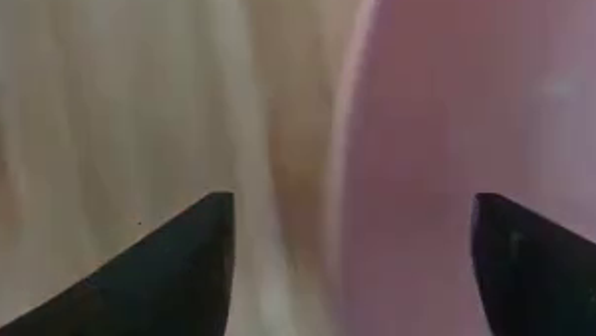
What is the depth value of the spot at (442, 12), in centimetres?
11.6
How much distance separates the camera from the spot at (521, 44), in centimetres?
12.5
Camera distance of the spot at (346, 2), in centimetres?
12.6
Work out how far the spot at (185, 146) is from the spot at (346, 2). In centimetres, please.
4.3
Depth estimate for the spot at (16, 158), please. In centimetres, please.
12.3
